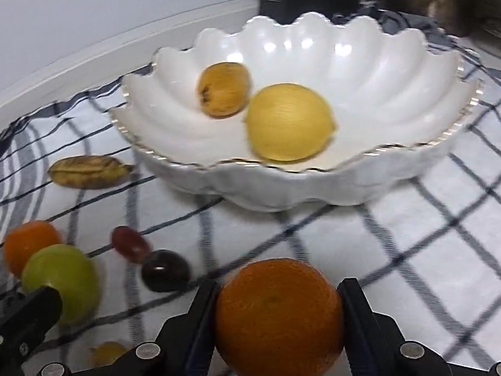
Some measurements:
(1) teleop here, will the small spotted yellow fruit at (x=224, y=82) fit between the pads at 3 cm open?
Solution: no
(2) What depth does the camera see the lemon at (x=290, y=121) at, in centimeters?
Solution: around 21 cm
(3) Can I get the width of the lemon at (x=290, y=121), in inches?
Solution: around 2 in
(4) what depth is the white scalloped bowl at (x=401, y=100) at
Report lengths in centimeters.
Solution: around 28 cm
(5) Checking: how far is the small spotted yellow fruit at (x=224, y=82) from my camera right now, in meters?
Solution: around 0.28 m
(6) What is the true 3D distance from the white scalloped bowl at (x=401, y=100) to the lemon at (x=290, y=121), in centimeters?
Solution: around 13 cm
